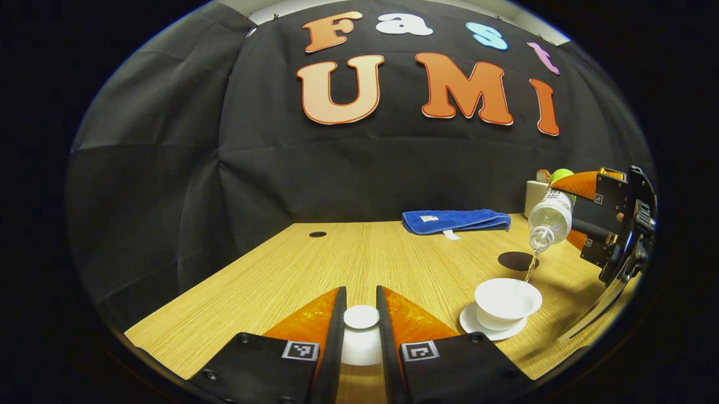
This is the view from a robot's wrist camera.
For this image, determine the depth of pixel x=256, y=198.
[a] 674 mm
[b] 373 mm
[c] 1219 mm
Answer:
a
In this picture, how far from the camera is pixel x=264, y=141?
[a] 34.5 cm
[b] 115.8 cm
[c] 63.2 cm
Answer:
c
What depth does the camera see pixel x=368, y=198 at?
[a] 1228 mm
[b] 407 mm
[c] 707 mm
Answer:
c
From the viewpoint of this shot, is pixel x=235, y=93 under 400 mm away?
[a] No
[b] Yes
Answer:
a
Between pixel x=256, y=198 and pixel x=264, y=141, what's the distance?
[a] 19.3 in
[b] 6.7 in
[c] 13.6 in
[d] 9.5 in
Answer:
d
